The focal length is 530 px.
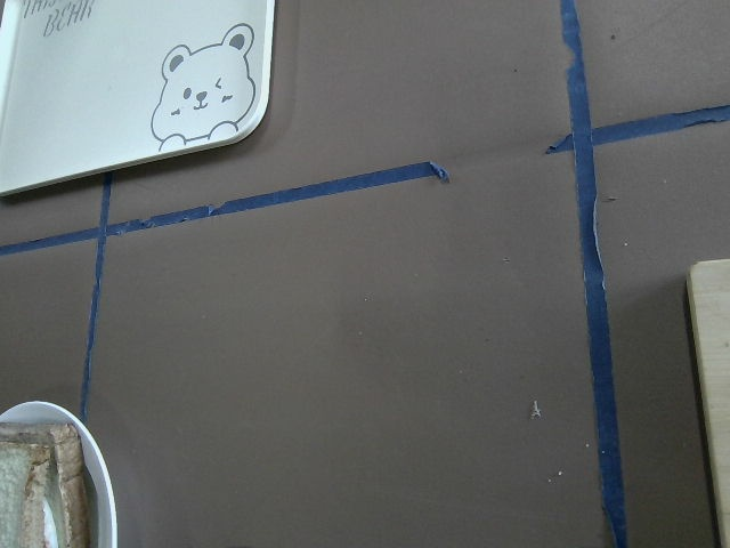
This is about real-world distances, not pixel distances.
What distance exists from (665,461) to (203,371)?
0.971ft

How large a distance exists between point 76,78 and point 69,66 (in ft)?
0.081

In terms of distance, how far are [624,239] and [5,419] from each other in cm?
47.4

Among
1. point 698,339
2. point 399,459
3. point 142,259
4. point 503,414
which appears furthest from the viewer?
point 142,259

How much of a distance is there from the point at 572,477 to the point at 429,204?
0.172 meters

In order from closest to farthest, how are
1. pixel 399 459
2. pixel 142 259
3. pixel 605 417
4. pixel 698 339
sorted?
pixel 698 339 → pixel 605 417 → pixel 399 459 → pixel 142 259

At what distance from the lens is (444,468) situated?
29.6cm

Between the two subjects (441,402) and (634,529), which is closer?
(634,529)

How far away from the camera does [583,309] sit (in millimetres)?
280

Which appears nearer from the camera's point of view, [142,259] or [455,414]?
[455,414]

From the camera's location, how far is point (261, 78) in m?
0.410

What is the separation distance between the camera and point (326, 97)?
0.385m

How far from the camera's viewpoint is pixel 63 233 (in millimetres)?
494

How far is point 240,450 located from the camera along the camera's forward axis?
35.9 centimetres

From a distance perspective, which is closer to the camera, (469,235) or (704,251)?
(704,251)

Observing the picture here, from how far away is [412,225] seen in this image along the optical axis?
1.097 feet

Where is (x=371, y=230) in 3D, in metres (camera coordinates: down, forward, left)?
(-0.028, 0.347, -0.003)

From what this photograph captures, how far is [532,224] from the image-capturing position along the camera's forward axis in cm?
30.1

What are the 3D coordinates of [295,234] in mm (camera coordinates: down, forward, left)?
(-27, 374, 50)

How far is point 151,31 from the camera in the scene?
494 mm

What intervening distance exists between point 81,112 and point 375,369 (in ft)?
1.333

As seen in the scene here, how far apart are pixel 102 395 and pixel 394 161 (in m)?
0.301

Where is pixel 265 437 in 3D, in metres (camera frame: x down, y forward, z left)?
(0.110, 0.352, 0.068)
